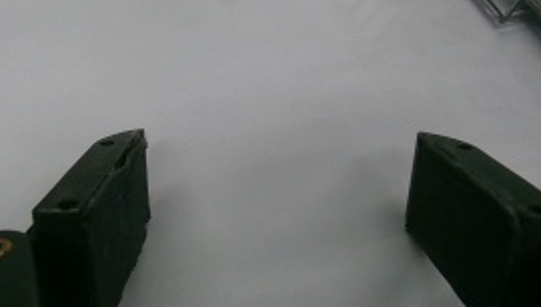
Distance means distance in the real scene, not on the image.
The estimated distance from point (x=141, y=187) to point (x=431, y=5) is 11.4 cm.
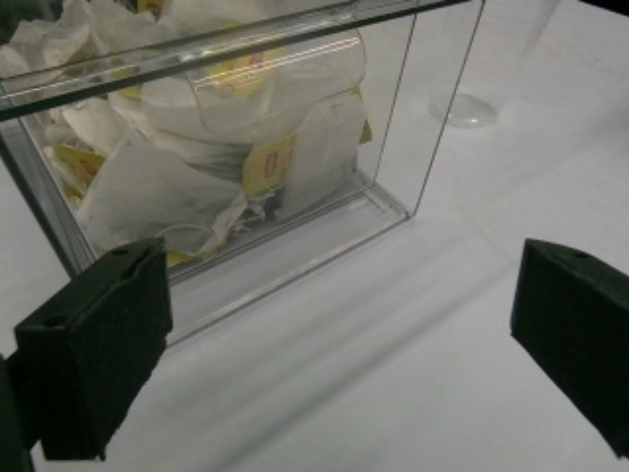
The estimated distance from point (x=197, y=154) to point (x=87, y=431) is 11.0 cm.
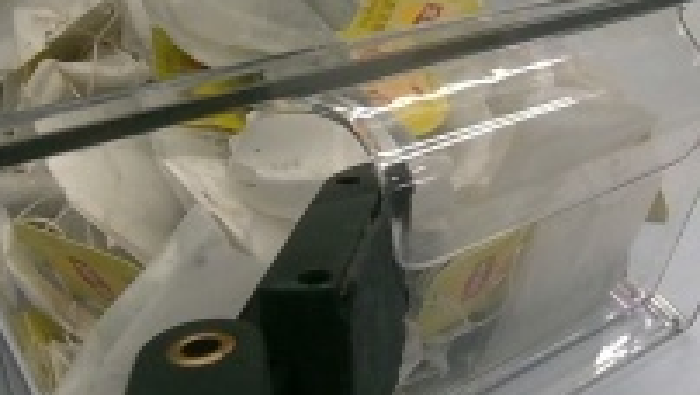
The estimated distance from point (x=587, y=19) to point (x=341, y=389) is 4.8 cm.
